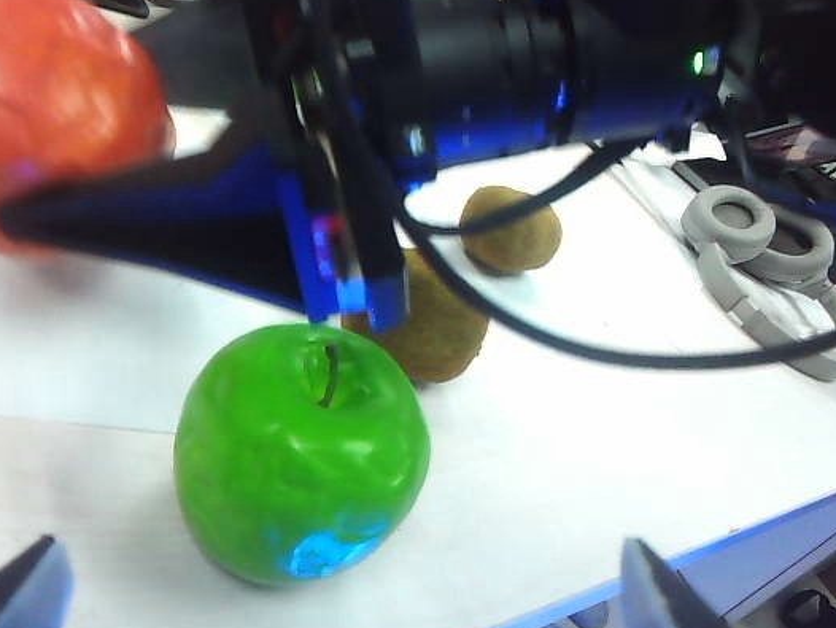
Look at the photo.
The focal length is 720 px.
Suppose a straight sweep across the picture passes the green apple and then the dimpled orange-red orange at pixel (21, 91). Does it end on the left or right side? Left
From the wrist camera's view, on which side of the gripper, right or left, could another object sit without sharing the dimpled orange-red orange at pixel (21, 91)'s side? Right
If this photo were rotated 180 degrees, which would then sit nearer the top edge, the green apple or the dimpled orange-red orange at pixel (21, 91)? The green apple
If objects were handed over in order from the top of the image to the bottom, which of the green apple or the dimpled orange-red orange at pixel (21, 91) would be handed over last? The green apple
